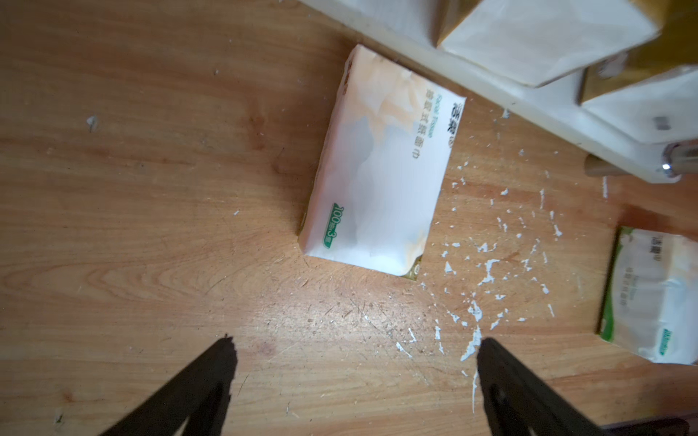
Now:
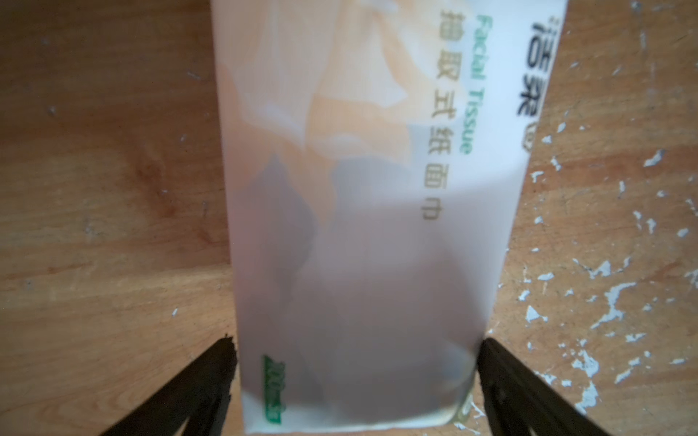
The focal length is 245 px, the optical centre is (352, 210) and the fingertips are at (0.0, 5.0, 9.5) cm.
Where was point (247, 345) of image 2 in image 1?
[326, 199]
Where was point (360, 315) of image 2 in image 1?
[382, 192]
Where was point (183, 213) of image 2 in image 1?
[267, 150]
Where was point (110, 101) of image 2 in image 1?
[251, 78]
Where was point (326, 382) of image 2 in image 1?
[359, 224]
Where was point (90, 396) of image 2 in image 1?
[139, 267]
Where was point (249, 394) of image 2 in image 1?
[317, 228]
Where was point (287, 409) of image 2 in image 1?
[336, 237]
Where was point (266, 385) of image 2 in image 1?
[330, 220]
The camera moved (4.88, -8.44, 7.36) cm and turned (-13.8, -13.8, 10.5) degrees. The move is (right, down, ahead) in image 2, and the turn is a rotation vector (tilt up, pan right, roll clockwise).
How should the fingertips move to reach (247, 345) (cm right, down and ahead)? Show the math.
Same point in image 1: (326, 199)
Lens distortion: small
Corrected for the turn = (326, 199) rotated by (13.8, 13.8, -10.5) degrees = (378, 138)
Disparity in y = 138 - 345 = -207 px
Pixels from centre = 138 - 210 = -72 px
Depth = (focal length × move down - pixels from centre × move ahead) / disparity = (245 × (-8.44) - (-72) × 7.36) / (-207) = (-2067.8 - (-529.92)) / (-207) = -1537.88 / (-207) = 7.4 cm
Right of the camera ≈ -3.2 cm
Down from the camera ≈ 3.9 cm
Offset = (right, down, depth) - fingertips = (-3.2, 3.9, 7.4) - (0.0, 5.0, 9.5) = (-3.2, -1.1, -2.1) cm
Between the fingers? no
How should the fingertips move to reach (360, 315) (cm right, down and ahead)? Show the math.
Same point in image 1: (382, 192)
Lens distortion: small
Corrected for the turn = (382, 192) rotated by (13.8, 13.8, -10.5) degrees = (438, 116)
Disparity in y = 116 - 315 = -199 px
Pixels from centre = 116 - 210 = -94 px
Depth = (focal length × move down - pixels from centre × move ahead) / disparity = (245 × (-8.44) - (-94) × 7.36) / (-199) = (-2067.8 - (-691.84)) / (-199) = -1375.96 / (-199) = 6.9 cm
Right of the camera ≈ 0.2 cm
Down from the camera ≈ 2.8 cm
Offset = (right, down, depth) - fingertips = (0.2, 2.8, 6.9) - (0.0, 5.0, 9.5) = (0.2, -2.2, -2.6) cm
Between the fingers? no
